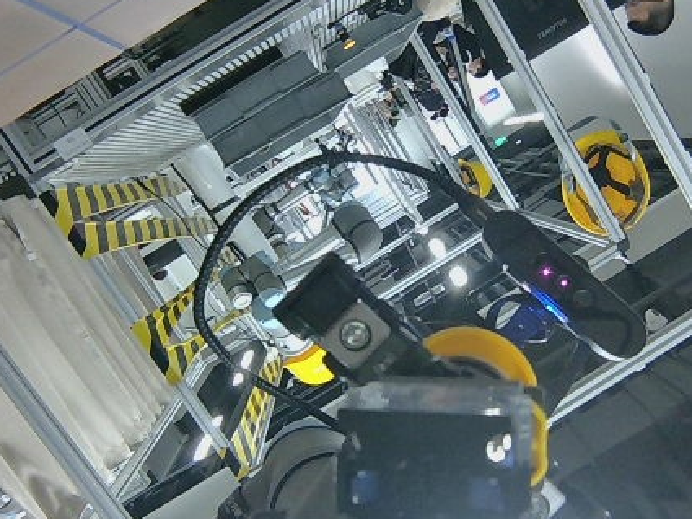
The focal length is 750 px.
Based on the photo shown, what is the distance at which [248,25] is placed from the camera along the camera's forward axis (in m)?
1.842

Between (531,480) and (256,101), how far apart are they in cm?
192.5

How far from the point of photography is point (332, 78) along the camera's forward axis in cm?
207.4

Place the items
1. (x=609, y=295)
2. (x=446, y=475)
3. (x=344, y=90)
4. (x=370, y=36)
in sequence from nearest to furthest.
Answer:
1. (x=446, y=475)
2. (x=609, y=295)
3. (x=344, y=90)
4. (x=370, y=36)

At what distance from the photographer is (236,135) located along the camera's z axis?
2.076 metres

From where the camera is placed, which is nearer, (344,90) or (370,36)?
(344,90)

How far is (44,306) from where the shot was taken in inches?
115.31

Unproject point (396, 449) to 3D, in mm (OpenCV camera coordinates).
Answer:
(16, 58, 231)

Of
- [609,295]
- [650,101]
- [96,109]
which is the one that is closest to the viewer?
[609,295]

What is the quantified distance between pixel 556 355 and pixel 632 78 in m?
1.035

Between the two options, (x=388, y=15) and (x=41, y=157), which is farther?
(x=388, y=15)

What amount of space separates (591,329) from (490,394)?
0.375 feet

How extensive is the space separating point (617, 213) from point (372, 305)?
6.267ft

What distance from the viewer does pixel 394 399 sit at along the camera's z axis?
0.233 meters

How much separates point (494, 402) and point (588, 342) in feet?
0.383

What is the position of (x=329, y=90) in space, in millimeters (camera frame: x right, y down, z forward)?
(-43, -462, 2073)

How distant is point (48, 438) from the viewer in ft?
4.472

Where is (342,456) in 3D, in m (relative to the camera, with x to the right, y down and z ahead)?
(-0.001, 0.062, 0.239)

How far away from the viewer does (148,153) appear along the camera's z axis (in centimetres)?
243.2

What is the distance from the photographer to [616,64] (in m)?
1.259

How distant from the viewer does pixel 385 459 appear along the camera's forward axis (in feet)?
0.760

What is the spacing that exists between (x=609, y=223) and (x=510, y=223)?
5.366 feet

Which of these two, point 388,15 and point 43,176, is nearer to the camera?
point 43,176
